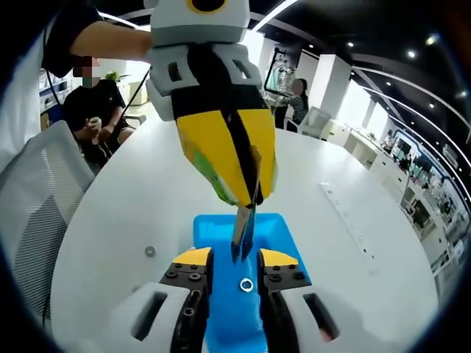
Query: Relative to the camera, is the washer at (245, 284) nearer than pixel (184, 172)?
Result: Yes
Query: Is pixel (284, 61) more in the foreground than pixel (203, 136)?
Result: No
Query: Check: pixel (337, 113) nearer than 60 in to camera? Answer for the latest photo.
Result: No
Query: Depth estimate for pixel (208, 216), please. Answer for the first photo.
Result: The distance from the camera to pixel (208, 216) is 7.2 in.
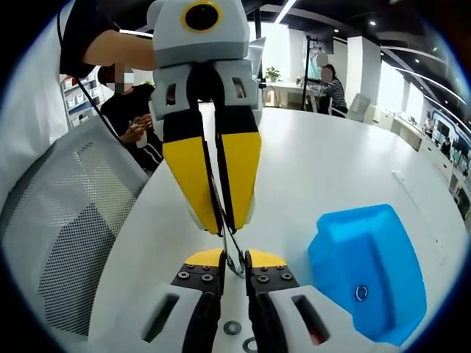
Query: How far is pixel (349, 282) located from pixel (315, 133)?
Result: The distance from pixel (349, 282) to pixel (315, 133) is 15.9 in.
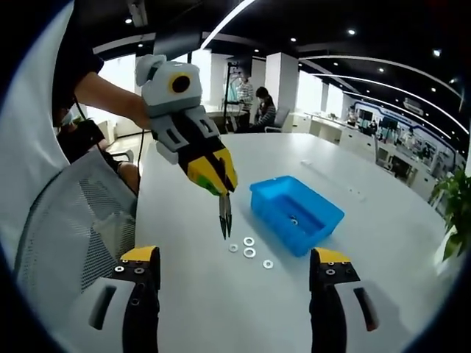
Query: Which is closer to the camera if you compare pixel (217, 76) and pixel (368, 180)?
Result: Depth-wise, of pixel (217, 76) and pixel (368, 180), the nearer is pixel (368, 180).
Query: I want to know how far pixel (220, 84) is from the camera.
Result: From the viewpoint of this photo, pixel (220, 84) is 142.8 in away.
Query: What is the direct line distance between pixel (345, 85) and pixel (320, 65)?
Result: Pixel (345, 85) and pixel (320, 65) are 69.4 in apart.
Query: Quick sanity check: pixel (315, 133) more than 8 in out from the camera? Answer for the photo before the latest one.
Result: Yes
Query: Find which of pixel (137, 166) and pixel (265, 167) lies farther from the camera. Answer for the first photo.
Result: In terms of distance to the camera, between pixel (137, 166) and pixel (265, 167) the larger belongs to pixel (137, 166).
